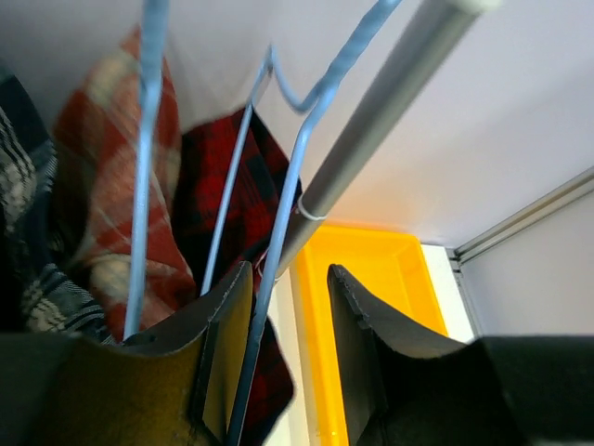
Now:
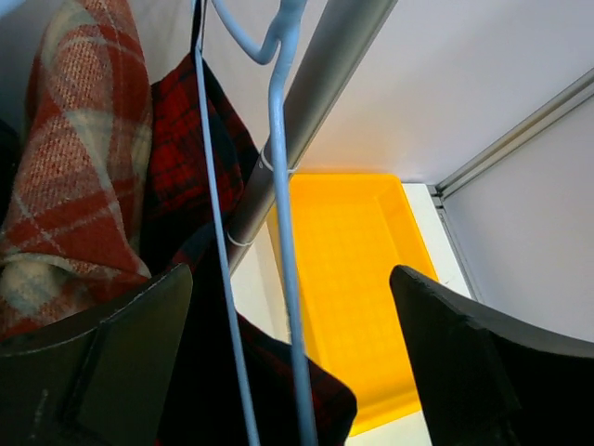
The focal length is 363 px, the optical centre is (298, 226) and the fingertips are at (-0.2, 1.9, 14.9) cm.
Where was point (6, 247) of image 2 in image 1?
[97, 250]
